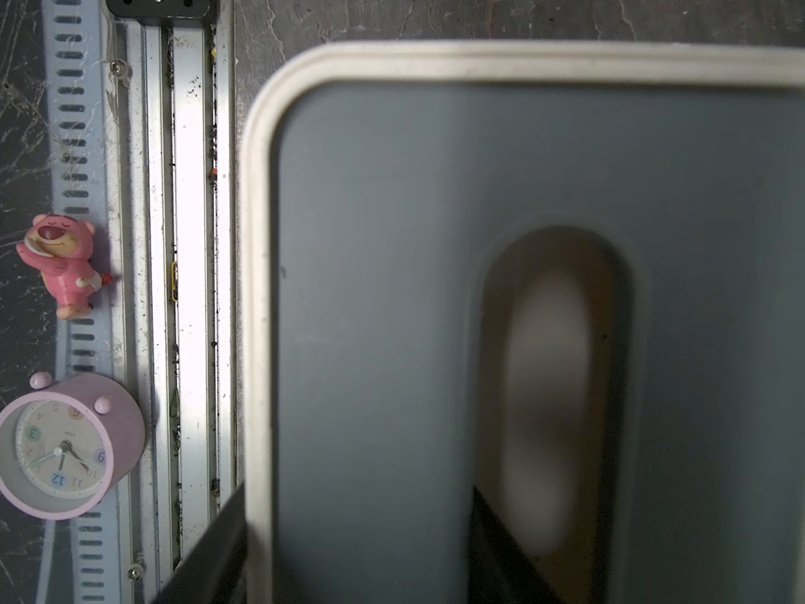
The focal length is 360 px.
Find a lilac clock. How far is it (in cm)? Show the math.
Location: (68, 434)
Edges: (16, 399), (113, 485)
Apparent size = sqrt((113 - 16)**2 + (485 - 399)**2) = 130 px
True size ~ 8.1 cm
Depth = focal length * true size / apparent size = 360 * 8.1 / 130 = 22.4 cm
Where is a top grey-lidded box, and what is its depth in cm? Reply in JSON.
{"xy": [715, 156], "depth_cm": 6.6}
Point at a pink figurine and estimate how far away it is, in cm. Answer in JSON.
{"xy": [57, 247], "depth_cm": 22.9}
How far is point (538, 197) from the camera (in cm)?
6.6
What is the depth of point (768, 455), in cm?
7.3
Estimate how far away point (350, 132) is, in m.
0.065
